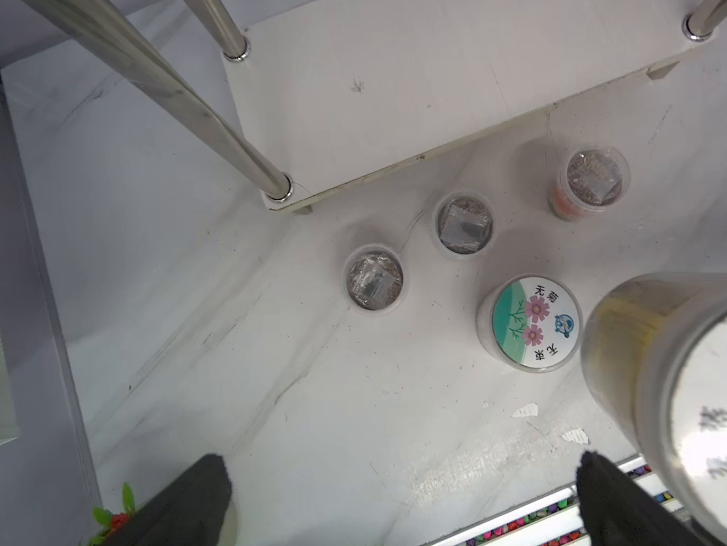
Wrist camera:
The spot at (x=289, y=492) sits forty-one centimetres from the camera.
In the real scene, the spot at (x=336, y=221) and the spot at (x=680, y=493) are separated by thirty-eight centimetres, point to point.
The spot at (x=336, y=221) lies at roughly forty-four centimetres from the camera.
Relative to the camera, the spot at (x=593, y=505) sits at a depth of eight centimetres.
